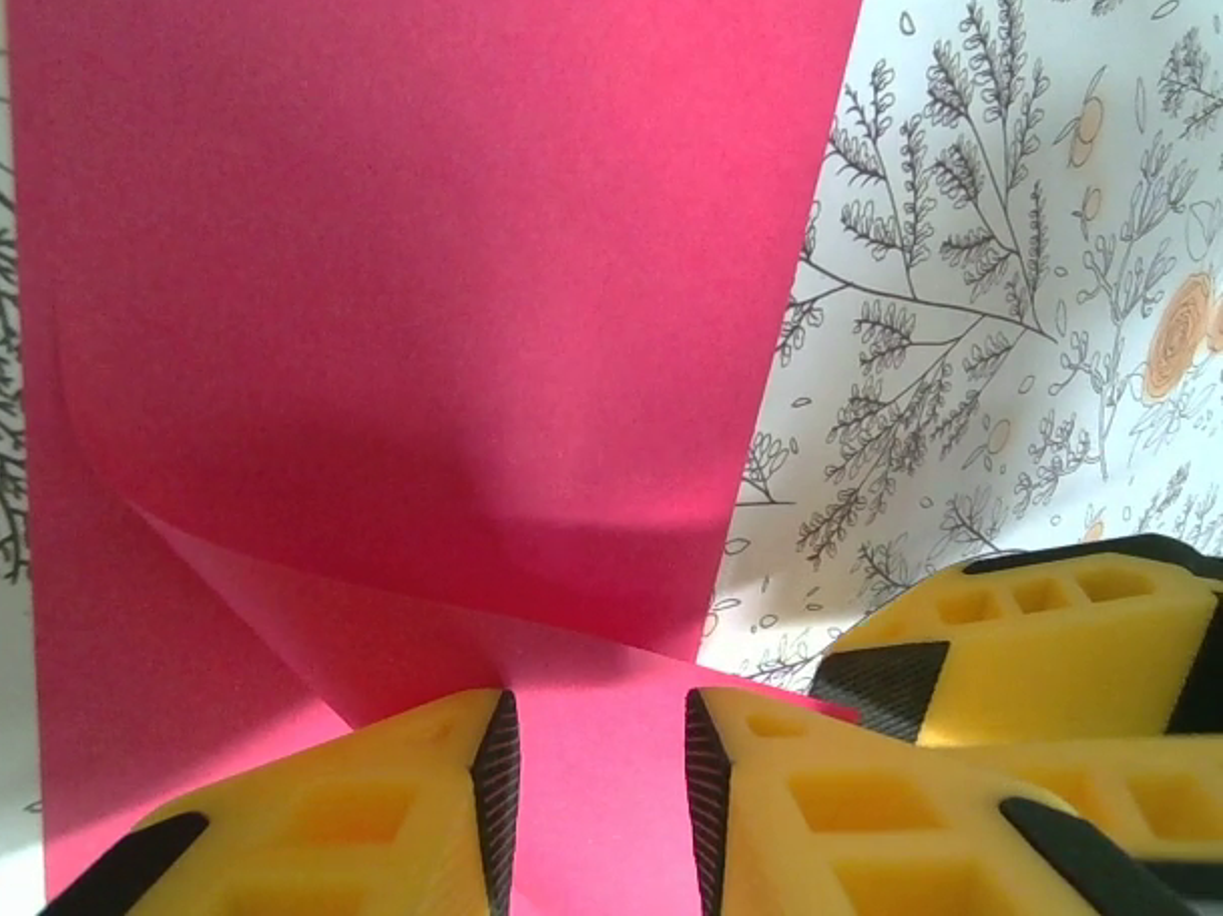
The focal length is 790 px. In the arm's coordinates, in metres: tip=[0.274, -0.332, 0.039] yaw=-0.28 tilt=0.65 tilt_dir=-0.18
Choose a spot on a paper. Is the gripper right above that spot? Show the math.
Paper: pixel (420, 294)
Spot straight below the gripper: (527, 652)
Gap right in the image ≈ -0.009 m
Gap up in the image ≈ 0.049 m
Image right, in the arm's axes = (cos(yaw), sin(yaw)) = (cos(-0.28), sin(-0.28)) = (0.961, -0.276)
Image up, in the arm's axes = (-sin(yaw), cos(yaw)) = (0.276, 0.961)
Move = gap right × image right + gap up × image up = -0.009 × (0.961, -0.276) + 0.049 × (0.276, 0.961) = (0.005, 0.050) m
New position = tip + move = (0.274, -0.332) + (0.005, 0.050) = (0.279, -0.282) m
Distance to move = √(0.005² + 0.050²) = 0.050 m
Lined up (within 0.02 m)? 0.050 ≥ 0.02, so no
